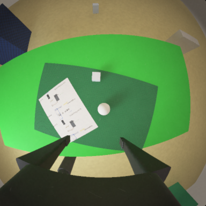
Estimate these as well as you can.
What is the remaining forward travel for the fingers to reach the ball at pixel <103, 109>? 0.246 m
How far laterally do the gripper fingers have to travel to be aligned with the ball at pixel <103, 109>? right by 0.027 m
Which way must you shift to be aligned with the sheet of paper at pixel <67, 111>: left or right? left
Teleop check — nudging the hand 0.72 m forward, would it still be short of the sheet of paper at pixel <67, 111>? True or false? false
gripper pushed 0.5 m where it points... still short of the block at pixel <96, 77>? True or false? false
